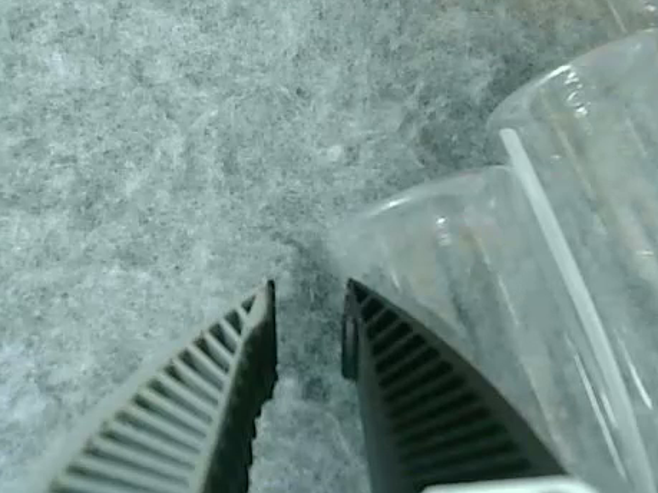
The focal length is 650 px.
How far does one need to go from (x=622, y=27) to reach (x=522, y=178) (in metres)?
0.056

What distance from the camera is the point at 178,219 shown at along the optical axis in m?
0.168

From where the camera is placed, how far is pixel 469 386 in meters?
0.105

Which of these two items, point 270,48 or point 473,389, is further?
point 270,48

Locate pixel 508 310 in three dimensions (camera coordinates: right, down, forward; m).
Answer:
(0.044, 0.016, 0.159)

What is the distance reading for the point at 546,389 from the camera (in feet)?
0.506

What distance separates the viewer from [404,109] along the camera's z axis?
17.5 cm

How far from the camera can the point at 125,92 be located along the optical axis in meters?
0.179

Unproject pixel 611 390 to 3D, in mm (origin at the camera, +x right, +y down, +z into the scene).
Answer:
(66, 34, 151)

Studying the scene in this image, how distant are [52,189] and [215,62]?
0.056 m

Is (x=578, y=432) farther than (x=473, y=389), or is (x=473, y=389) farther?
(x=578, y=432)

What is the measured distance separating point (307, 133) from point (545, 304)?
0.249 ft

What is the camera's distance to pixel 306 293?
0.538 feet

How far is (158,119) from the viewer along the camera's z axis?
0.578 feet

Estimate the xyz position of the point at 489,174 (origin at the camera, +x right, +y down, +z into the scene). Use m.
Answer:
(0.042, -0.019, 0.168)

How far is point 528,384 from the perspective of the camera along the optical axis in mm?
155

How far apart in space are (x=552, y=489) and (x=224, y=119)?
12.8 centimetres

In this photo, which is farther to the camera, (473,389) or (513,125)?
(513,125)

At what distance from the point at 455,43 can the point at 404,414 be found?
117 millimetres

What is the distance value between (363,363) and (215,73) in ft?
0.333

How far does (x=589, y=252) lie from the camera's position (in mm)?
160
